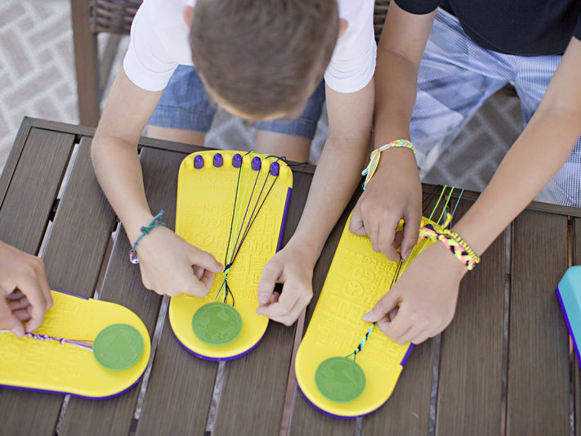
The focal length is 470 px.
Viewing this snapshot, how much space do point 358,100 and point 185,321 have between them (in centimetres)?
46

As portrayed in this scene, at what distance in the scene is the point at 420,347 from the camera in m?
0.71

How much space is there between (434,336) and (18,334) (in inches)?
23.8

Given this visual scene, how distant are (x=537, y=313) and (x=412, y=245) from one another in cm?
22

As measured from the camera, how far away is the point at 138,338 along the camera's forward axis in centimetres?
68

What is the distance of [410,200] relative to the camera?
0.77 meters

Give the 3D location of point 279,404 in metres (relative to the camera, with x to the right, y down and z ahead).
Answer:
(-0.02, 0.26, 0.66)

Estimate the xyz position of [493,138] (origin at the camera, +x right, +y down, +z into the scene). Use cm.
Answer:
(69, -27, 160)

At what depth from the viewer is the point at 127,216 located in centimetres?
74

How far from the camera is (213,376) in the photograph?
67 cm

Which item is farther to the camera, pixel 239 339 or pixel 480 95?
pixel 480 95

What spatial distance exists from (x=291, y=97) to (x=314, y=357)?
369 mm

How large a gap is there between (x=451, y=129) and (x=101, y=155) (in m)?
0.84

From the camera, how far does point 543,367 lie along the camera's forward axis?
708 millimetres

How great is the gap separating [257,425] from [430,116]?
822mm

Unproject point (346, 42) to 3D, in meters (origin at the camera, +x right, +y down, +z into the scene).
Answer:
(0.09, -0.27, 0.71)

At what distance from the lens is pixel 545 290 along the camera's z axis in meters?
0.76

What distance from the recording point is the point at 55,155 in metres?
0.82

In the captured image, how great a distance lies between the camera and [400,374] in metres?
0.69

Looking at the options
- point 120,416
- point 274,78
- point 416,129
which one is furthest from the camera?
point 416,129

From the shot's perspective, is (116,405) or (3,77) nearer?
(116,405)

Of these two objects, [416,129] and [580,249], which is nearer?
[580,249]

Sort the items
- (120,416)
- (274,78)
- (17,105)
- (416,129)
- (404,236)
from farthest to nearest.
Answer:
(17,105)
(416,129)
(404,236)
(120,416)
(274,78)
